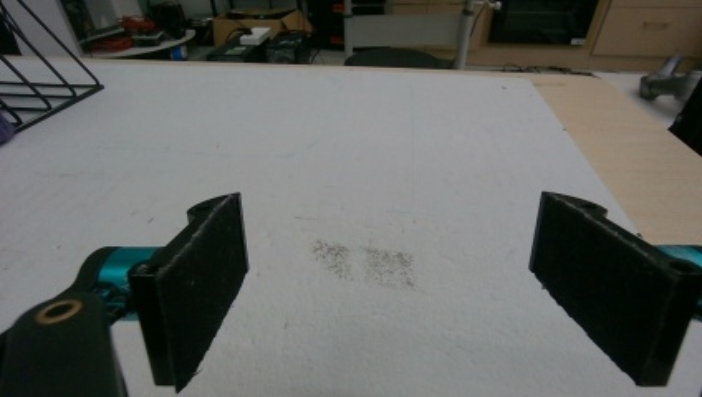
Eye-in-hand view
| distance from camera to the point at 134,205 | 216 mm |
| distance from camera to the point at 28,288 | 168 mm |
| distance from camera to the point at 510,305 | 157 mm |
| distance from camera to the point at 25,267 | 178 mm |
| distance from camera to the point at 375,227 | 198 mm |
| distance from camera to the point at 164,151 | 268 mm |
